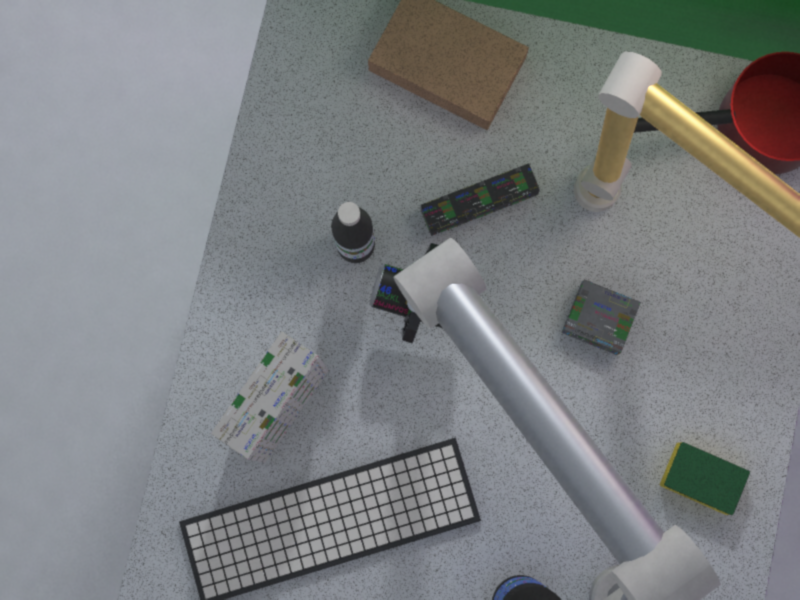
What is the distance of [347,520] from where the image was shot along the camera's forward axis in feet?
6.228

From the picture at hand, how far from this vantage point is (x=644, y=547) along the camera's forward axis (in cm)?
132.4

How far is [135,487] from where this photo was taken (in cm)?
273.7

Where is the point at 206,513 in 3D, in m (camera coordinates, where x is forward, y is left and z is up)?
(1.906, 0.290, -0.320)

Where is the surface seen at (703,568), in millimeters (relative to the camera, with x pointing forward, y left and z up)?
(1299, -310, -274)

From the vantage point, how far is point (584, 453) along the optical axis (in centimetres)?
138.1

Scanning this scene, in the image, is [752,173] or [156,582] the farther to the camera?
[156,582]

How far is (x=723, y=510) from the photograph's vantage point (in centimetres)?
187.5

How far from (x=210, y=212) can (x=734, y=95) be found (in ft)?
4.136

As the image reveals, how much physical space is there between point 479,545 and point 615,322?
15.47 inches

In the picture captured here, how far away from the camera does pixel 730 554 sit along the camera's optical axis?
6.247 feet

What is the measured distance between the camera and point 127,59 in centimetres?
287.7

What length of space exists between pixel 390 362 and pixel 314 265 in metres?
0.192

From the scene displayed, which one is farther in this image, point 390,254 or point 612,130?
point 390,254

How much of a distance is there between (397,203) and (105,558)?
1191 millimetres

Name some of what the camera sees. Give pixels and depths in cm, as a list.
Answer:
- bottle (353,233): 180.4 cm
- sponge (705,478): 188.2 cm

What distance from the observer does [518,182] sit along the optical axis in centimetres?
195.2

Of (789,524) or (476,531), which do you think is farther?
(789,524)
